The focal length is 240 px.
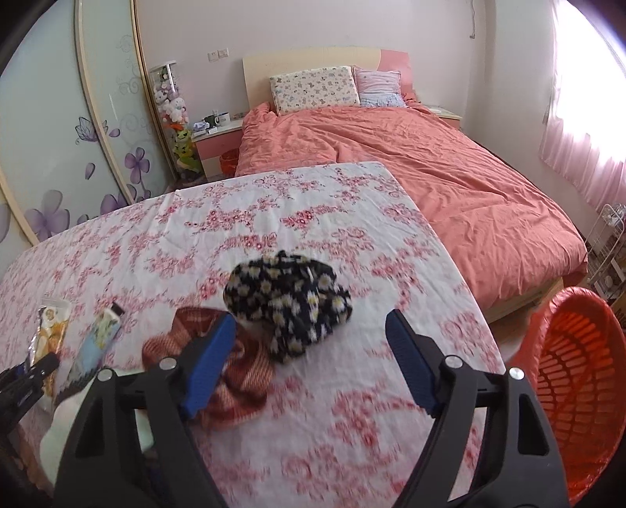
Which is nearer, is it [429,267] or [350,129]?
[429,267]

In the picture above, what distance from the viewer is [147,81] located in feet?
4.274

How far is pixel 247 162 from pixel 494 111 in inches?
107.86

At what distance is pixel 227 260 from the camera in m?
0.220

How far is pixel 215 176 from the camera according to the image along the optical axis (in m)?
1.796

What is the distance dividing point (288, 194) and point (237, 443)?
0.266 metres

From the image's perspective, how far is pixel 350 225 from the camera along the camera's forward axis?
9.56 inches

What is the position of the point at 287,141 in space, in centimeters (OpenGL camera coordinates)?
(-12.0, 58.5, -113.0)

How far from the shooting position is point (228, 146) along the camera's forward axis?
1.642m

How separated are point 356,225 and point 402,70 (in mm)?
2282

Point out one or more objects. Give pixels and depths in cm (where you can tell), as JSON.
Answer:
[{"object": "black daisy-print scrunchie", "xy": [290, 301], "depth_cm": 12.7}, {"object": "orange trash basket", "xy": [575, 391]}, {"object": "coral quilt", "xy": [411, 156], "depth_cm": 96.4}, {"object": "rust-red scrunchie", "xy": [239, 375], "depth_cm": 12.0}]

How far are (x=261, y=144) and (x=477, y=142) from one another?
8.728 feet

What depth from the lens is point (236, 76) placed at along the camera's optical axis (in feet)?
5.067

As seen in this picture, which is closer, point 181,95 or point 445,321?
point 445,321

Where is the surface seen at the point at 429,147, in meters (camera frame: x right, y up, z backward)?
(0.611, 0.562, -1.048)

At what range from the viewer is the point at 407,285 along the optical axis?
187mm

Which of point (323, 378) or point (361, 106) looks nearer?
point (323, 378)

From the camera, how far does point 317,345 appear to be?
0.158 meters
